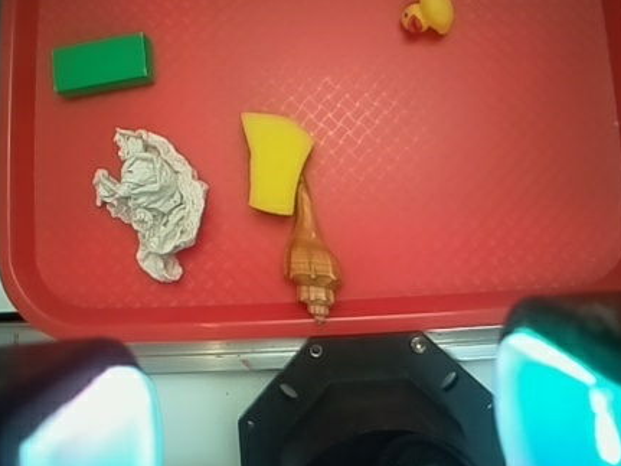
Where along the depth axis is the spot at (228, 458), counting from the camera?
I'd estimate 305 mm.
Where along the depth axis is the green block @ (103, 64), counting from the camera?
I'd estimate 302 mm.
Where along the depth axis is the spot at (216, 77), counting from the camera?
I'd estimate 310 mm.
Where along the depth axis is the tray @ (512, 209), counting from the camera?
I'd estimate 304 mm.
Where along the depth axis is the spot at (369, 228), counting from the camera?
I'd estimate 306 mm.
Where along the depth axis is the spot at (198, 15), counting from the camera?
I'd estimate 311 mm.
